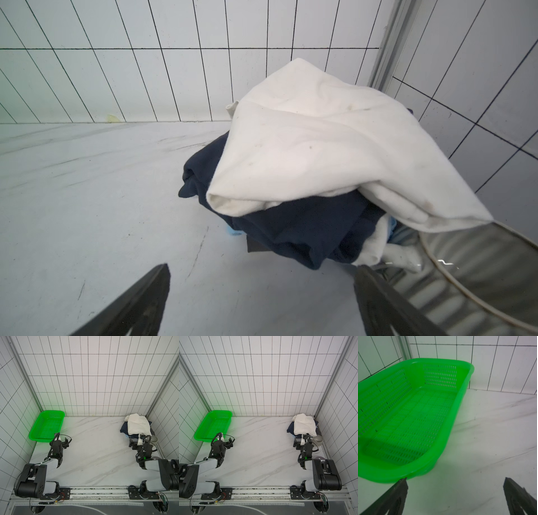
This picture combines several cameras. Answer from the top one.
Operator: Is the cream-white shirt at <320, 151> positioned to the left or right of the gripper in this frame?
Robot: Right
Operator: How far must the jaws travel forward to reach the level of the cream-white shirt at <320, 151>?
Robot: 0.077m
